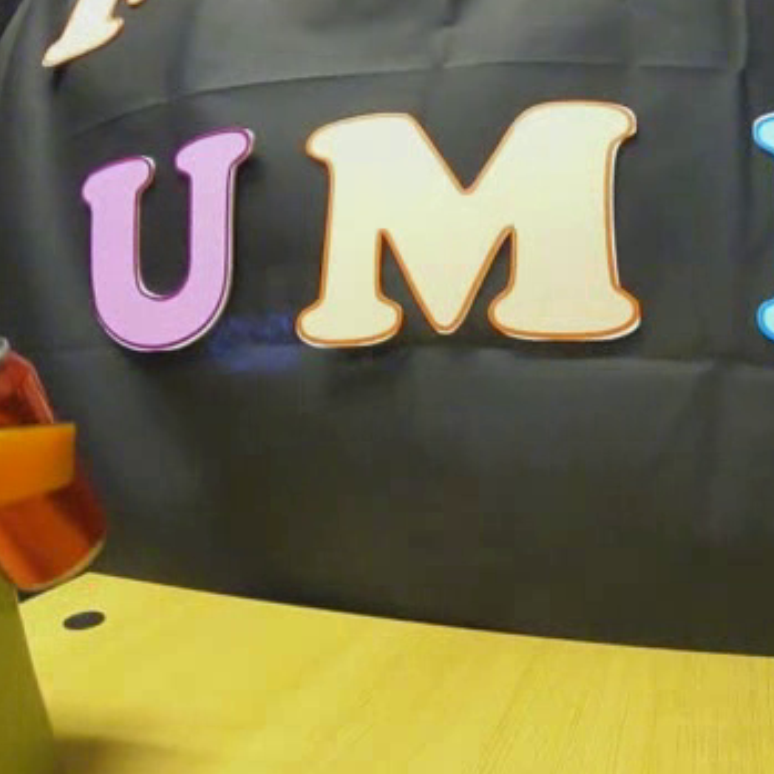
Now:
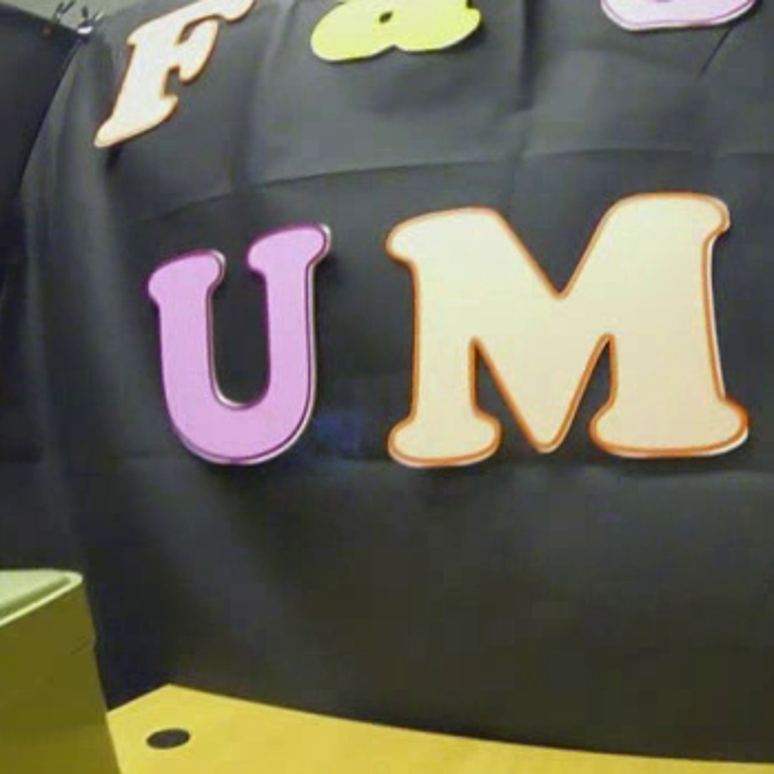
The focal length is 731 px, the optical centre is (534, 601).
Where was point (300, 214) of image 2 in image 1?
[228, 120]
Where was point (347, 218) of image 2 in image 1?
[271, 123]
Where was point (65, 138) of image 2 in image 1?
[15, 59]
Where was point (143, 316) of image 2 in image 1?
[76, 217]
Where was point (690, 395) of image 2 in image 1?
[586, 285]
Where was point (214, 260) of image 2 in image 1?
[145, 164]
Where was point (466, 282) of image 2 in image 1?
[378, 179]
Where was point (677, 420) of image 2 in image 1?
[572, 307]
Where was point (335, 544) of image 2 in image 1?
[244, 427]
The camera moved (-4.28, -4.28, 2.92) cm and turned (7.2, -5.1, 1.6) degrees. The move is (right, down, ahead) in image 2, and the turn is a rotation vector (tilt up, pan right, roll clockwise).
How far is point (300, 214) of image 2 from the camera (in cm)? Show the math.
In image 1: (228, 120)
Lens distortion: too large to triangulate
Estimated depth ~ 66.1 cm
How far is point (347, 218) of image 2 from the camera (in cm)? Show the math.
In image 1: (271, 123)
Lens distortion: too large to triangulate
Estimated depth ~ 65.0 cm
